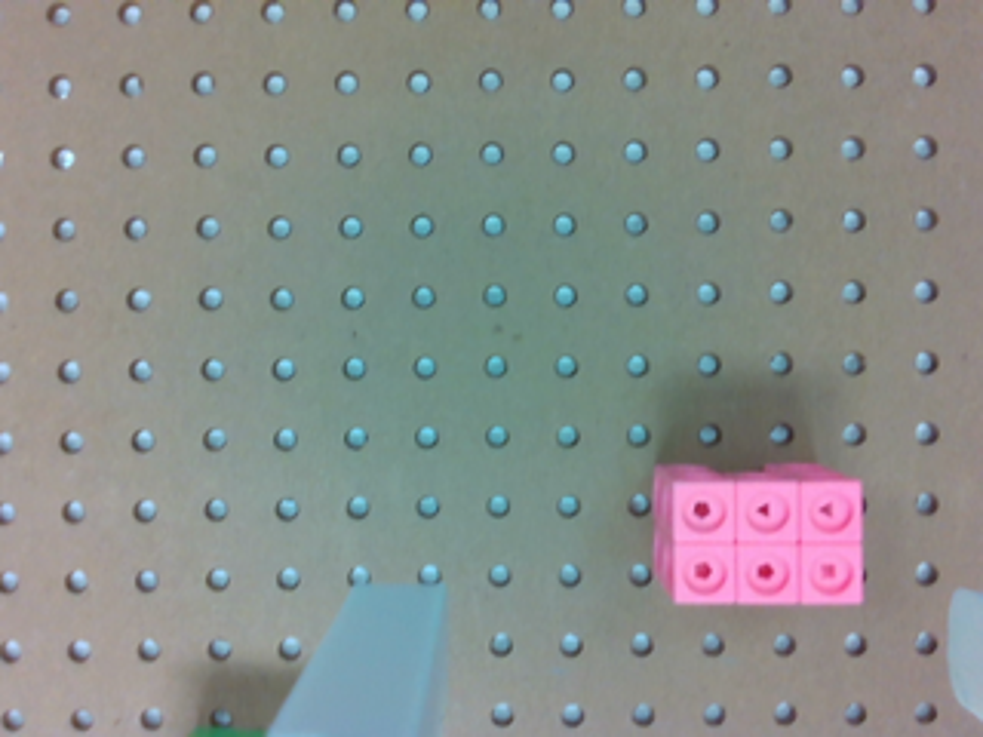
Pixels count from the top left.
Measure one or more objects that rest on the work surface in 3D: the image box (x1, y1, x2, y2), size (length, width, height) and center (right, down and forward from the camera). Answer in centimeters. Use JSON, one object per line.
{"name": "pink block", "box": [654, 467, 737, 544], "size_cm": [2.2, 2.2, 4.0], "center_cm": [6.6, 4.4, 31.8]}

